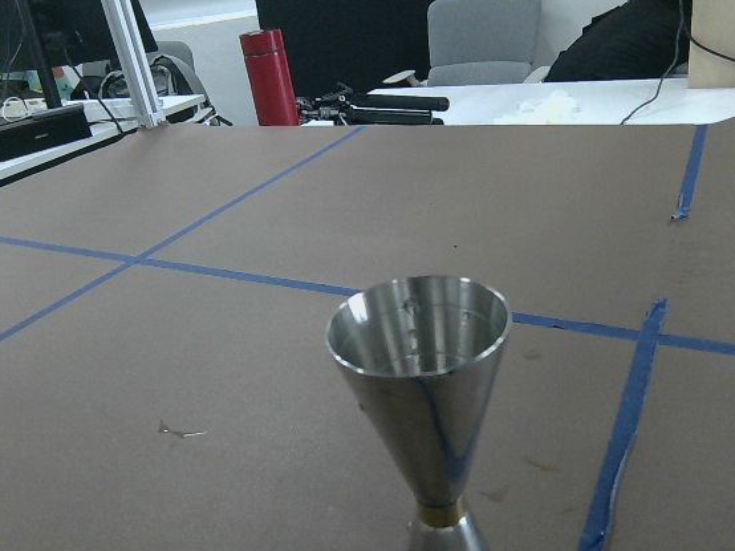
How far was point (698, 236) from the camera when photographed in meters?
0.418

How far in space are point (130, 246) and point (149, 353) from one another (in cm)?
19.8

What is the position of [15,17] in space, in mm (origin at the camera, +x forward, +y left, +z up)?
(1660, 950, 695)

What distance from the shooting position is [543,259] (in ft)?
1.391

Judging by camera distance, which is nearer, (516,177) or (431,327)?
(431,327)

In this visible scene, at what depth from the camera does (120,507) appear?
27.7 cm

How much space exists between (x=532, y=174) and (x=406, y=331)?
0.433 meters

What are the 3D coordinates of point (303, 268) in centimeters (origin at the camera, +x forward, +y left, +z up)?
(46.4, 4.8, 0.5)

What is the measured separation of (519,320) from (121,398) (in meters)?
0.233

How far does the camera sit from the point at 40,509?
0.930ft

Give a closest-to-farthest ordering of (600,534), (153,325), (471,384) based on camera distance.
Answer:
(471,384), (600,534), (153,325)

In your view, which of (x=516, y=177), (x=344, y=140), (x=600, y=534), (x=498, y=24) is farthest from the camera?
(x=498, y=24)

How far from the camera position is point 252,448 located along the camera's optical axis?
0.299 meters

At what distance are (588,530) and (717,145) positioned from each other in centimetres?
46.8

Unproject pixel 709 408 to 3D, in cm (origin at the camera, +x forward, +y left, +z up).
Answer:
(27.7, -15.4, -6.0)

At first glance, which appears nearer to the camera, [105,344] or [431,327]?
[431,327]

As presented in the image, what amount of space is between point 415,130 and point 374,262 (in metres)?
0.353

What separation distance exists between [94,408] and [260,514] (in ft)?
0.459

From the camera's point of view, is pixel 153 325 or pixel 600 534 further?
pixel 153 325

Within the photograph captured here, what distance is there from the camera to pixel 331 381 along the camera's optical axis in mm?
336

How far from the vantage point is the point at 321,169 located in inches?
26.77

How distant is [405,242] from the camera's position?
48.1cm

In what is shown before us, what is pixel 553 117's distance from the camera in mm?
1053
